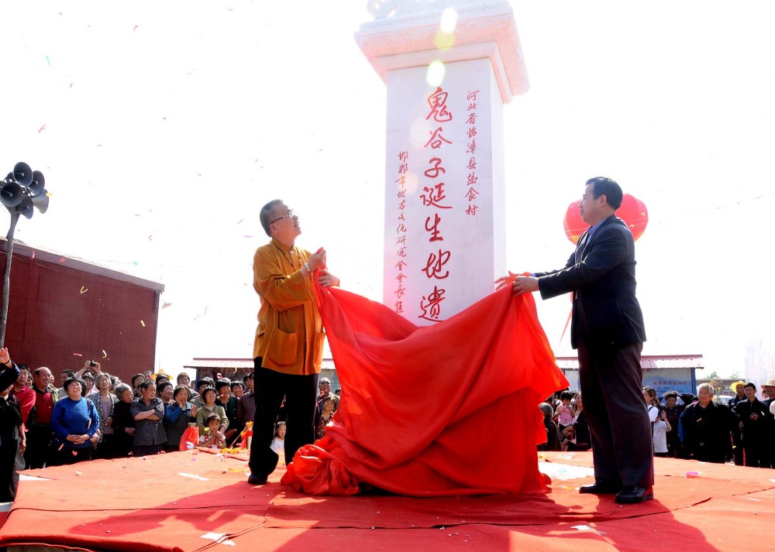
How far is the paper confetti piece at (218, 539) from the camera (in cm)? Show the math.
Edge pixels: (201, 535), (235, 545)
Real span ≈ 9.8 cm
Apparent span = √((235 − 201)² + (545 − 535)²) = 35 px
Focal length ≈ 630 px
Depth = focal length × real span / apparent span = 630 × 9.8 / 35 = 176.4 cm
